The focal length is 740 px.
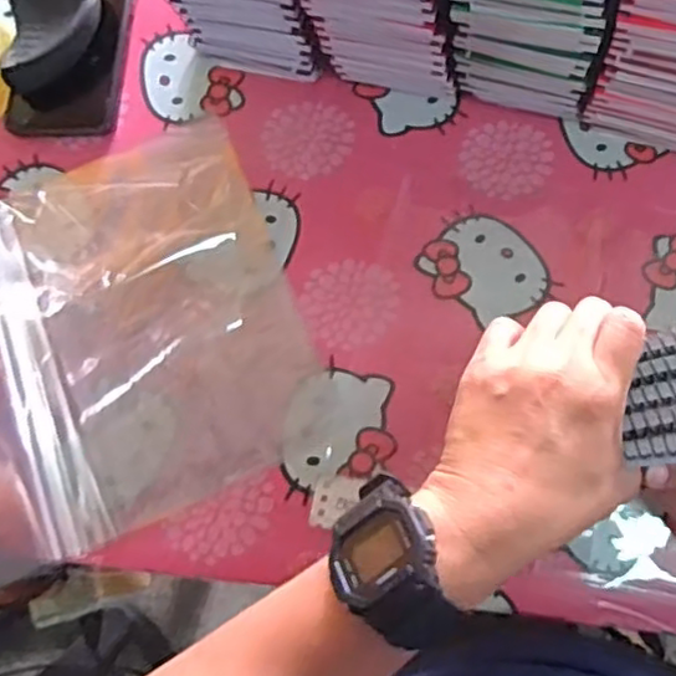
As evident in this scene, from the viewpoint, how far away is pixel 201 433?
0.53 meters

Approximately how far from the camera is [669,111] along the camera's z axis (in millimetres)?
445

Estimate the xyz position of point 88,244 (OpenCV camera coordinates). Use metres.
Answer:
(-0.163, -0.071, 0.574)

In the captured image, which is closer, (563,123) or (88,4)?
(563,123)

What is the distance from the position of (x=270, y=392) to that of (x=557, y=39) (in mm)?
295

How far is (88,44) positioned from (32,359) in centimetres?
23.3

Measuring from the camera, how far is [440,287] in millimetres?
515

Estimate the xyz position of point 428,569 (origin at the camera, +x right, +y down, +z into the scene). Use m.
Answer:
(0.037, 0.085, 0.290)

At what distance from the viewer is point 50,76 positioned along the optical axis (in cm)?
59.5

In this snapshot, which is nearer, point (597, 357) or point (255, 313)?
point (597, 357)

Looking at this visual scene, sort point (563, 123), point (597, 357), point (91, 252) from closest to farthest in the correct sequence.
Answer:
point (597, 357) → point (563, 123) → point (91, 252)

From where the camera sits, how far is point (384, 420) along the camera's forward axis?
0.51 meters

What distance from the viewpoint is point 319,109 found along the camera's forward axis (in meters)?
0.56

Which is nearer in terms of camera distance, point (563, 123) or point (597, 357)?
point (597, 357)

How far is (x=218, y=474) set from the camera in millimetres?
524

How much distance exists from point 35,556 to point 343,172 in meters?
0.31

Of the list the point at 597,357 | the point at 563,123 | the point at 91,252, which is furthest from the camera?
the point at 91,252

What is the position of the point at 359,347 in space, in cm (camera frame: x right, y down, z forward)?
(2.0, 0.3, 51.8)

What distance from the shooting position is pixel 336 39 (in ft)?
1.66

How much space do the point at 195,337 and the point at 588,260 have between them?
27.6 cm

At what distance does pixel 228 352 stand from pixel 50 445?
12.2cm

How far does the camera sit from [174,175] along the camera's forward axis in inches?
22.53

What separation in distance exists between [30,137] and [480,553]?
0.48 m
